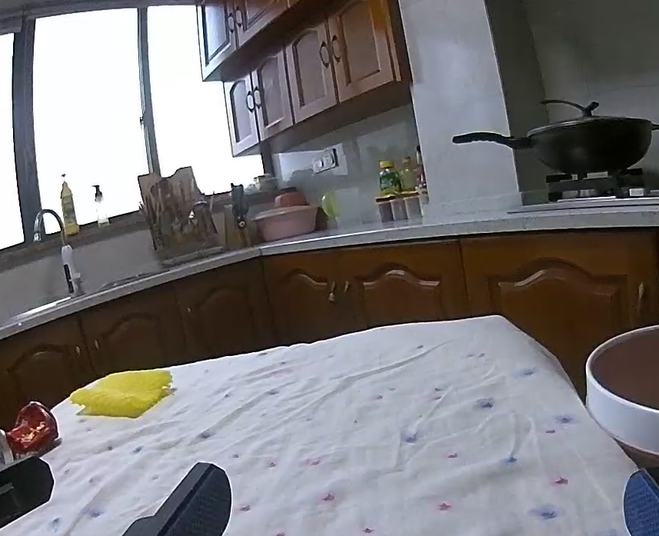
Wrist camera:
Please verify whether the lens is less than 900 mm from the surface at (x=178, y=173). Nope
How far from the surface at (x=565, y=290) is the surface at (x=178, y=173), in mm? Approx. 1621 mm
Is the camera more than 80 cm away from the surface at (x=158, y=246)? Yep
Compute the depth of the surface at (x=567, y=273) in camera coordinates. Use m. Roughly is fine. Approx. 0.82 m
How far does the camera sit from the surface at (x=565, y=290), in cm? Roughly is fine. Approx. 83 cm
